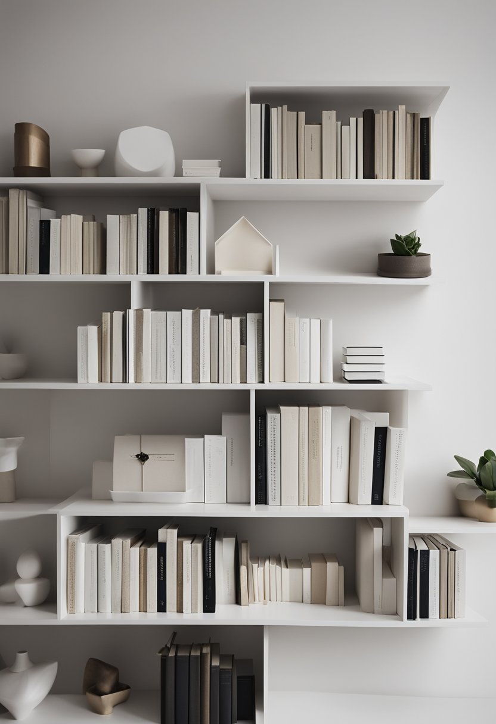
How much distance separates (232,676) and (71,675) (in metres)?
0.67

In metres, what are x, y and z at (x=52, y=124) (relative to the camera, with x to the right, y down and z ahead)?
(-0.70, -0.85, 2.27)

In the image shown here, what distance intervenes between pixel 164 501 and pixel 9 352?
2.63 feet

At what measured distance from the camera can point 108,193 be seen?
2.20 m

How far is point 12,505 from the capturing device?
2186 millimetres

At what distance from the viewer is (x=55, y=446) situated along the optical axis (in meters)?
2.30

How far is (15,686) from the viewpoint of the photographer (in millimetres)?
2010

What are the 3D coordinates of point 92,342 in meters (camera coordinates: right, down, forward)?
(-0.50, -0.06, 2.04)

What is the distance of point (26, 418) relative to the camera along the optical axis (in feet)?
7.55

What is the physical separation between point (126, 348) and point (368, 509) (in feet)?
3.05

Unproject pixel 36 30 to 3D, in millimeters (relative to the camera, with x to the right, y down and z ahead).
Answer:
(-756, -1186, 2268)

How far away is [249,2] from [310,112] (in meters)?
0.45

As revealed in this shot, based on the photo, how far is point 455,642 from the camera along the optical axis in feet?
7.38

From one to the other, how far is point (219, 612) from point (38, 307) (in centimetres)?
122

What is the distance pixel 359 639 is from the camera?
2.26 m

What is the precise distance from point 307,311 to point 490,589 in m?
1.18

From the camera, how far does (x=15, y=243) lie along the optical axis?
6.79ft

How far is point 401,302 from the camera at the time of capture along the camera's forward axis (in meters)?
2.27
